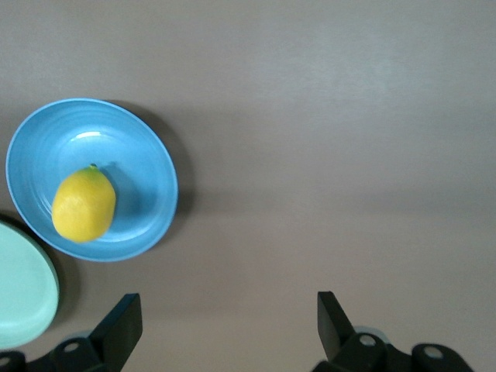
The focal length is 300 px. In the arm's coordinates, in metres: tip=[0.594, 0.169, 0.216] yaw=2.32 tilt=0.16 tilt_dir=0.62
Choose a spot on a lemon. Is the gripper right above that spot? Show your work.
Lemon: pixel (84, 204)
Spot straight below the gripper: (242, 186)
Error right in the picture ≈ -0.172 m
Error up in the picture ≈ -0.003 m
Picture right, in the arm's axes = (cos(yaw), sin(yaw)) = (cos(2.32), sin(2.32)) = (-0.681, 0.732)
Picture up, in the arm's axes = (-sin(yaw), cos(yaw)) = (-0.732, -0.681)
Move = error right × picture right + error up × picture up = -0.172 × (-0.681, 0.732) + (-0.003) × (-0.732, -0.681) = (0.119, -0.124) m
Goal = tip + move = (0.594, 0.169) + (0.119, -0.124) = (0.713, 0.045) m
Length of the move = √(0.119² + (-0.124)²) = 0.172 m
Lined up (within 0.02 m)? 0.172 ≥ 0.02, so no
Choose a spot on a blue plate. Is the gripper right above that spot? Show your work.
Blue plate: pixel (147, 155)
Spot straight below the gripper: (242, 186)
Error right in the picture ≈ -0.113 m
Error up in the picture ≈ 0.043 m
Picture right, in the arm's axes = (cos(yaw), sin(yaw)) = (cos(2.32), sin(2.32)) = (-0.681, 0.732)
Picture up, in the arm's axes = (-sin(yaw), cos(yaw)) = (-0.732, -0.681)
Move = error right × picture right + error up × picture up = -0.113 × (-0.681, 0.732) + 0.043 × (-0.732, -0.681) = (0.045, -0.112) m
Goal = tip + move = (0.594, 0.169) + (0.045, -0.112) = (0.639, 0.057) m
Length of the move = √(0.045² + (-0.112)²) = 0.121 m
Lined up (within 0.02 m)? 0.121 ≥ 0.02, so no
